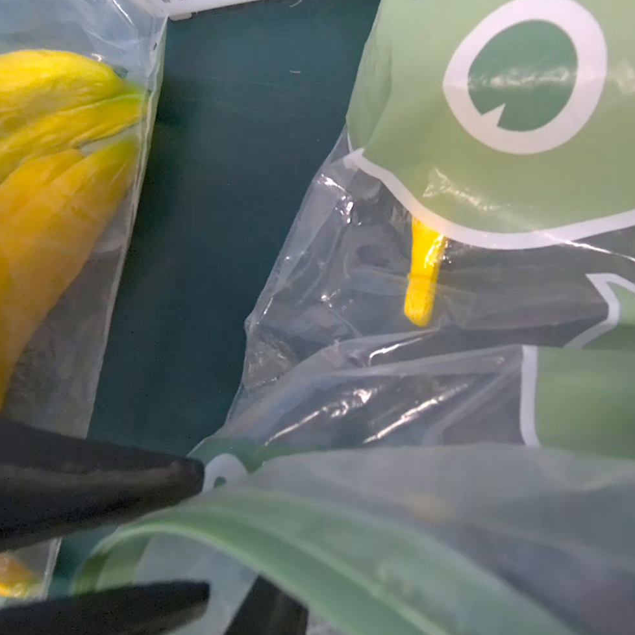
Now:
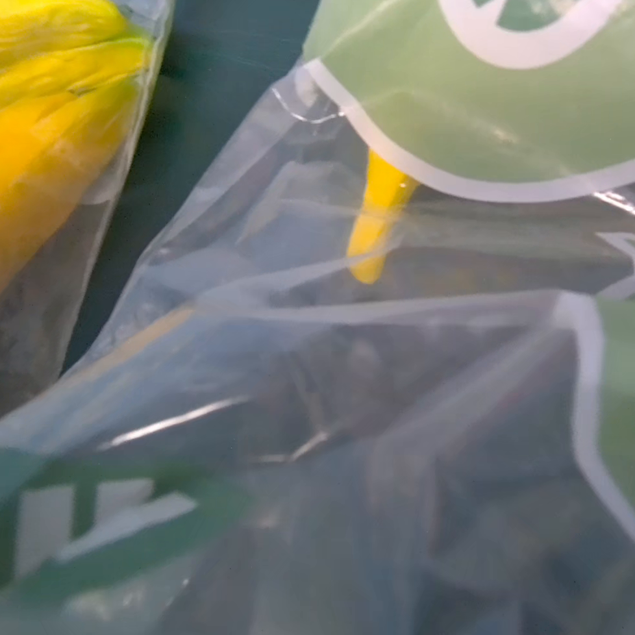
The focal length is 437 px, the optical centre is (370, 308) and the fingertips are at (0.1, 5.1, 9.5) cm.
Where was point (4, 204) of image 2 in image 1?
[27, 260]
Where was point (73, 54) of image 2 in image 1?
[75, 112]
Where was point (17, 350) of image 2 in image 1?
[54, 398]
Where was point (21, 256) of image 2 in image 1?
[46, 310]
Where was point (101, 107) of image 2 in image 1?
[107, 164]
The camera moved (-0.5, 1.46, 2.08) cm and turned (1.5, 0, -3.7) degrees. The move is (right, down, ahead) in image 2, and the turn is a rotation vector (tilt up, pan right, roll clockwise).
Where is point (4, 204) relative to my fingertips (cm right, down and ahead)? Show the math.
In image 1: (27, 260)
Lens distortion: small, but non-square pixels can throw off triangulation
Depth by eye ≈ 17.3 cm
Right of the camera ≈ -14.6 cm
Down from the camera ≈ -3.8 cm
Offset = (right, down, depth) - fingertips = (-14.6, -3.8, 17.3) - (0.1, 5.1, 9.5) = (-14.7, -8.9, 7.8) cm
Between the fingers? no
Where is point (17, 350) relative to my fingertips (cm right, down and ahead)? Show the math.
In image 1: (54, 398)
Lens distortion: small, but non-square pixels can throw off triangulation
Depth by eye ≈ 18.2 cm
Right of the camera = (x - centre x) · depth / focal length = (17 - 370) · 18.2 / 437 = -14.7 cm
Down from the camera = (y - centre y) · depth / focal length = (350 - 308) · 18.2 / 437 = 1.7 cm
Offset = (right, down, depth) - fingertips = (-14.7, 1.7, 18.2) - (0.1, 5.1, 9.5) = (-14.8, -3.4, 8.7) cm
Between the fingers? no
